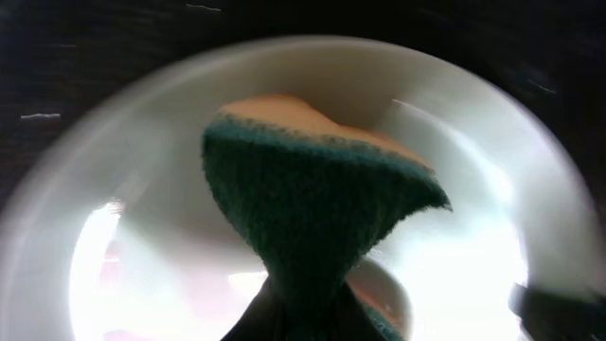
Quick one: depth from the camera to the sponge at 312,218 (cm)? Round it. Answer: 8 centimeters
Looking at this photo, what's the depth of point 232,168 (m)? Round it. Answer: 0.09 meters
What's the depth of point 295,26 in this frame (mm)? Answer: 91 millimeters
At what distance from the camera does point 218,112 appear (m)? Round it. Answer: 0.09 meters
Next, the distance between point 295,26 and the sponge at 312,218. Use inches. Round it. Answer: 2 inches
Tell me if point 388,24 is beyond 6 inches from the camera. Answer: no
